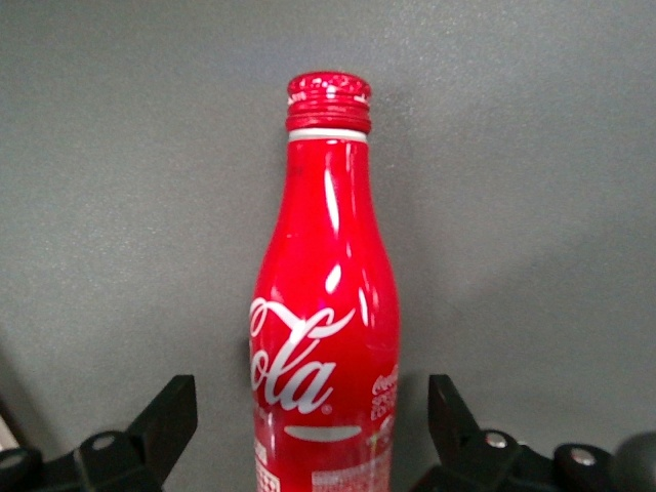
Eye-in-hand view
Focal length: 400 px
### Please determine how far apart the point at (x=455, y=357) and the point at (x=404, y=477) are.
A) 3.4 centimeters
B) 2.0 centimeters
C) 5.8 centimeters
C

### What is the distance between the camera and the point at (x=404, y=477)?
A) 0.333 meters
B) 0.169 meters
B

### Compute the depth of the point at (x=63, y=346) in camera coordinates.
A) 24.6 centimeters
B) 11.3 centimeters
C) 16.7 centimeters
C

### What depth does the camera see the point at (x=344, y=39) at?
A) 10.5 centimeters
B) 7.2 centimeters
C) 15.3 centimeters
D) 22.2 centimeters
C

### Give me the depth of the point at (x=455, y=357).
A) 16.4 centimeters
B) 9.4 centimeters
A

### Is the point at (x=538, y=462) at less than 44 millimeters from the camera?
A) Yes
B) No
B

